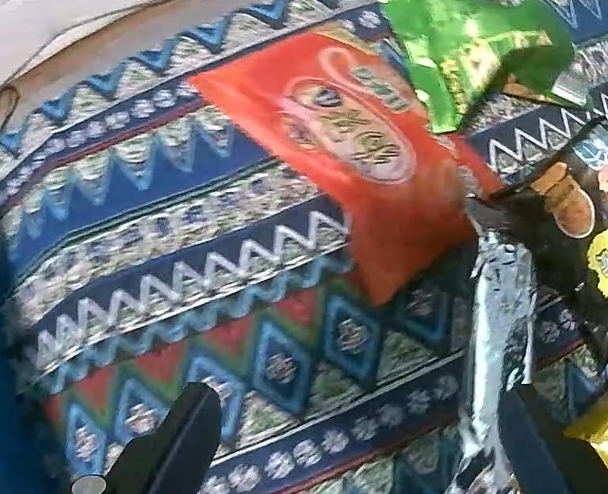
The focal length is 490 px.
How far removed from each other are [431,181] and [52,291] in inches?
7.76

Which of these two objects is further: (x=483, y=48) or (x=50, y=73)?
(x=50, y=73)

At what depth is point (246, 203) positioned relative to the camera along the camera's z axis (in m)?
0.245

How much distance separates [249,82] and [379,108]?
63mm

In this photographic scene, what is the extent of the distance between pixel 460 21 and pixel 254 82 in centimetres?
10.1

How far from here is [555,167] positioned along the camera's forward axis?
200 mm

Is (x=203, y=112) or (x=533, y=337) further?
(x=203, y=112)

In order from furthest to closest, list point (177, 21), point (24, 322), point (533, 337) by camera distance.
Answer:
1. point (177, 21)
2. point (24, 322)
3. point (533, 337)

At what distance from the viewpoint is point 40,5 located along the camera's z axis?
26.68 inches

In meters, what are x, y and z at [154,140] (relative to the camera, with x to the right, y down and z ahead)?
(-0.083, -0.059, 0.258)

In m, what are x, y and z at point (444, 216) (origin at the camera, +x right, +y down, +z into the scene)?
(0.062, -0.014, 0.210)

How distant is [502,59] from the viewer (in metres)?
0.196

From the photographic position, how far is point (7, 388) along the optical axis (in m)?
0.217

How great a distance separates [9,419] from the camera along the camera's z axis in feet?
0.666

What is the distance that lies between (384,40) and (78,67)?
0.762 m

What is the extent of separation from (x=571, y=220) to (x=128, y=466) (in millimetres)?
197

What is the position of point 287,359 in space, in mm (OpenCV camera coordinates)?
(-8, 51, 218)

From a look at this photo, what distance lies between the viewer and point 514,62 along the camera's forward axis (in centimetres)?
20.2

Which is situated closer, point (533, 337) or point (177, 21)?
point (533, 337)

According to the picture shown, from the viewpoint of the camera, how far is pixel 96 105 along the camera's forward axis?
263mm

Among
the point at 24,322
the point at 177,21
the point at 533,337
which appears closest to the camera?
the point at 533,337

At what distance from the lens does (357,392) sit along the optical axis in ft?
0.692
